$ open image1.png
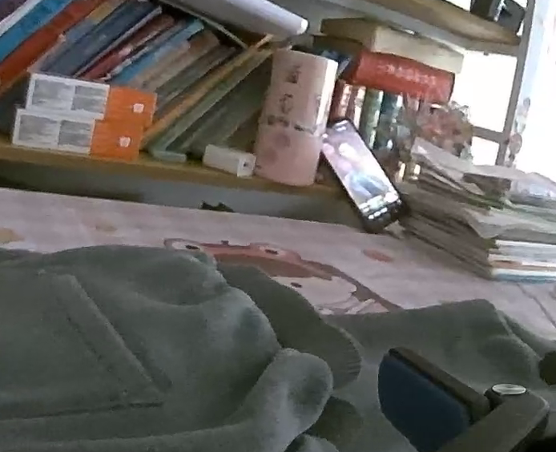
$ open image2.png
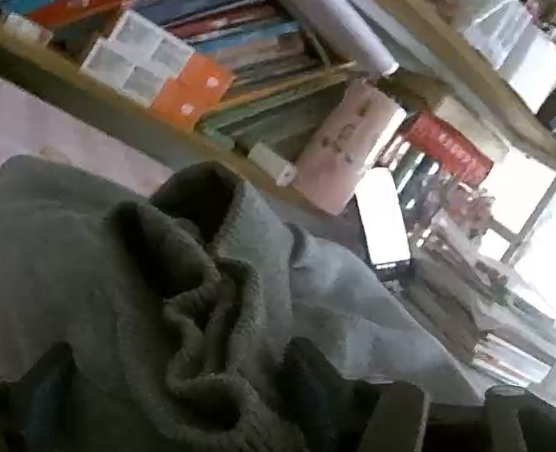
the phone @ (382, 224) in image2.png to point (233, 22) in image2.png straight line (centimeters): 33.5
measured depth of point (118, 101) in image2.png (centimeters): 59.6
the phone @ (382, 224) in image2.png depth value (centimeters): 81.2
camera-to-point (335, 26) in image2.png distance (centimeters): 65.8
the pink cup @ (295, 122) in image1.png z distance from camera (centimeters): 72.1
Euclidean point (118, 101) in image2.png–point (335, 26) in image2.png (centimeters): 26.0
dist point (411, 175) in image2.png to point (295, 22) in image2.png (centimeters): 30.8
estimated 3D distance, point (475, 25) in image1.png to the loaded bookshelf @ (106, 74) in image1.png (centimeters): 54.9
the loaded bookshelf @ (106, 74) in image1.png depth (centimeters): 66.5
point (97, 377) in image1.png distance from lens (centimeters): 17.6
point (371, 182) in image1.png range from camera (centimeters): 80.2
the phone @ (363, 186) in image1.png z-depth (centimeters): 79.6
